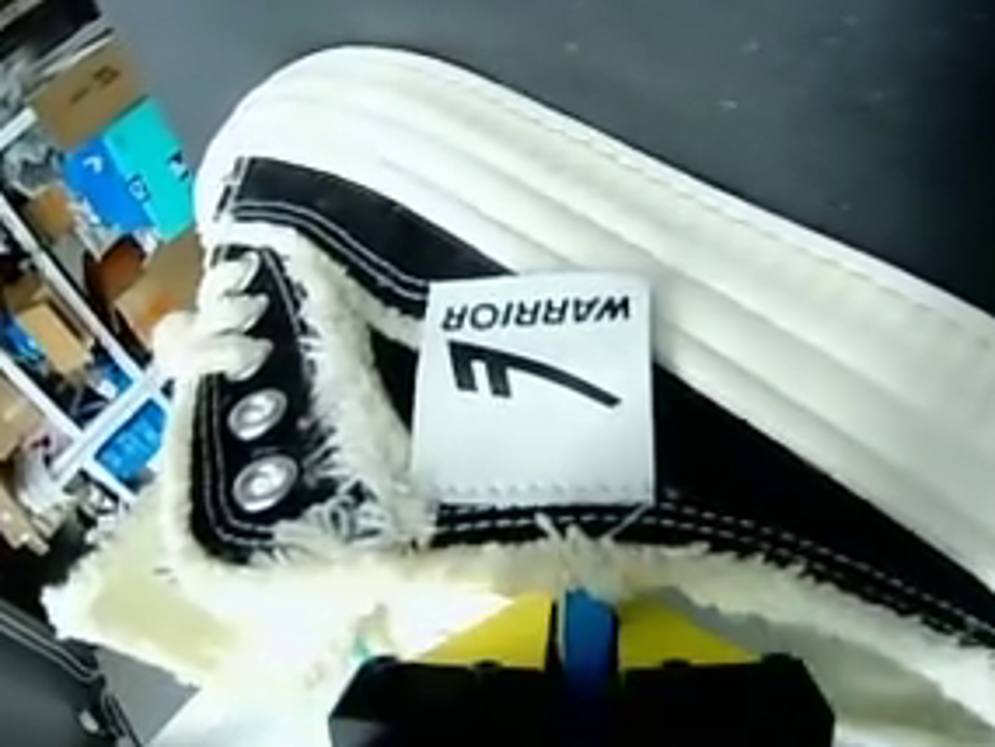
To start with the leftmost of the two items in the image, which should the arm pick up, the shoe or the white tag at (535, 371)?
the white tag
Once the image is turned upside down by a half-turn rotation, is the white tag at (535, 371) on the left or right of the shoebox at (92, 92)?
left
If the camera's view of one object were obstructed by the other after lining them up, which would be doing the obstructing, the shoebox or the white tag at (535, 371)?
the white tag
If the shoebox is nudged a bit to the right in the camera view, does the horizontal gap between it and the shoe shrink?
yes
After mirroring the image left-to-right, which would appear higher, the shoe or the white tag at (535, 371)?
the white tag
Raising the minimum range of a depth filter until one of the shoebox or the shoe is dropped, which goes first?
the shoe
